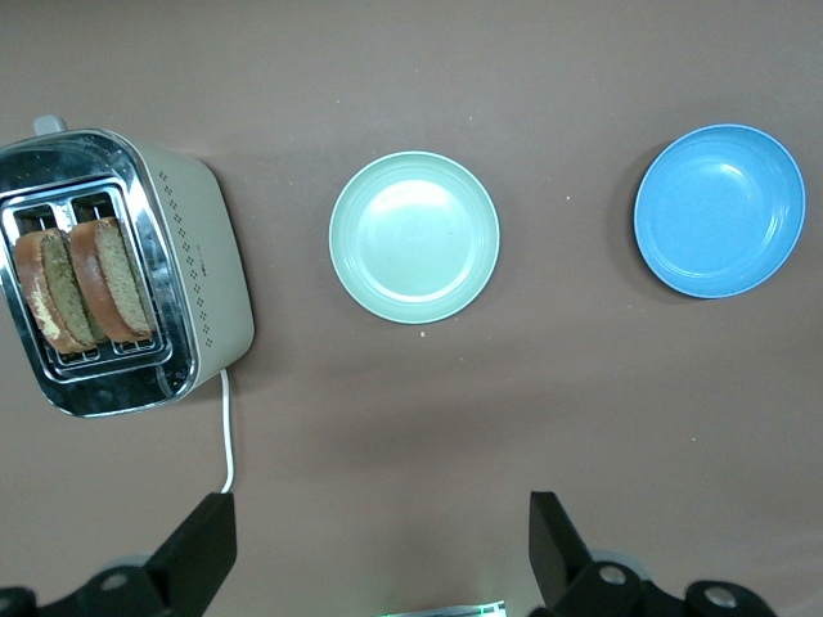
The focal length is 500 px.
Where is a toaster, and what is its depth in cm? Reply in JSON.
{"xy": [64, 179], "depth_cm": 41.6}
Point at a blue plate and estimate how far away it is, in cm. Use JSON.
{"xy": [722, 198], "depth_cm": 58.4}
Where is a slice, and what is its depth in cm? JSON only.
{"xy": [100, 260], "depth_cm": 38.8}
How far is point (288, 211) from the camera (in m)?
0.599
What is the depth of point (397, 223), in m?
0.591
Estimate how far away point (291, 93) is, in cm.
57.6
